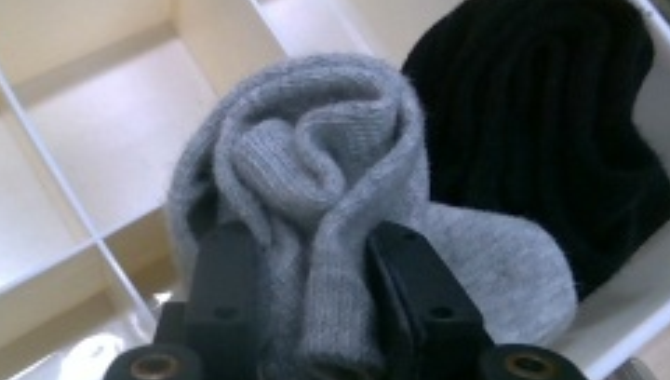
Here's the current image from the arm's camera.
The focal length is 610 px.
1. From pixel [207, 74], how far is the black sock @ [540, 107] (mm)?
about 94 millimetres
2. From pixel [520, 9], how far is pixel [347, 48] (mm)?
about 80 millimetres
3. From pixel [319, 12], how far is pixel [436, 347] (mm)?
about 149 millimetres
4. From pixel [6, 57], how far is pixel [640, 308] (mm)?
about 153 millimetres
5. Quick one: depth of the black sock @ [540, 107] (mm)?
about 129 millimetres
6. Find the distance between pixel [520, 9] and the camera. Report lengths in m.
about 0.128 metres
